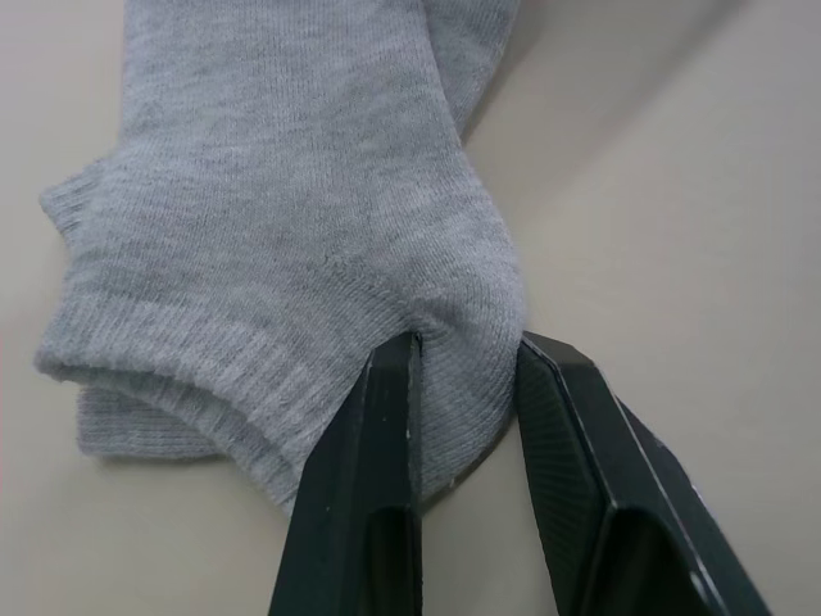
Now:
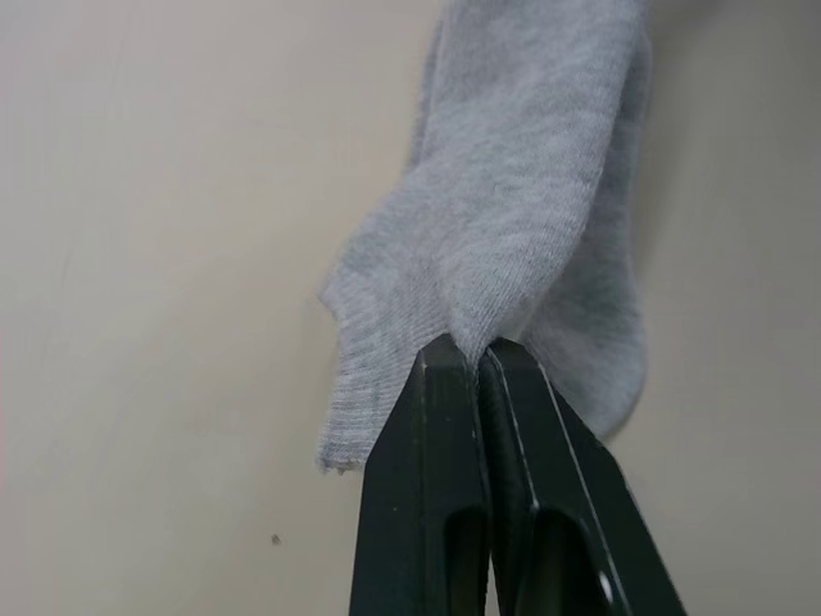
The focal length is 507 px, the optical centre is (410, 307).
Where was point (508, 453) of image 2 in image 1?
on the gripper
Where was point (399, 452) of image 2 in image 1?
on the gripper
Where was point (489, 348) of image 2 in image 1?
on the gripper
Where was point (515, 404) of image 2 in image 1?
on the gripper
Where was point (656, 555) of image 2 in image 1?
on the gripper
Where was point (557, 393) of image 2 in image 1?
on the gripper
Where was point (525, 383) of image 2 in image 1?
on the gripper
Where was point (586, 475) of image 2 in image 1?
on the gripper
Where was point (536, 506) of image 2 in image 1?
on the gripper
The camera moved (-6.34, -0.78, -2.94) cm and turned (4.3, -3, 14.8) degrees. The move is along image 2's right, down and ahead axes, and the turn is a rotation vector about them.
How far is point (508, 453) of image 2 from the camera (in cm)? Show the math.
In image 1: it moves with the camera, so can't triangulate
Depth by eye ≈ 6.4 cm
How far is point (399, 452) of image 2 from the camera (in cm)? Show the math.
In image 1: it moves with the camera, so can't triangulate
Depth by eye ≈ 6.5 cm
